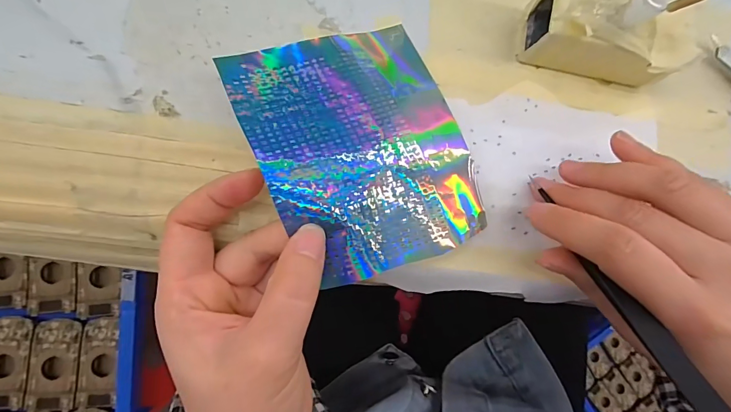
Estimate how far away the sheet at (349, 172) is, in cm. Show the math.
Opposite edges: (312, 39), (409, 263)
Real size ≈ 11.8 cm
Size in the image = √((409 - 312)² + (263 - 39)²) = 244 px
Focal length ≈ 370 px
Depth = focal length · real size / size in the image = 370 · 11.8 / 244 = 17.9 cm
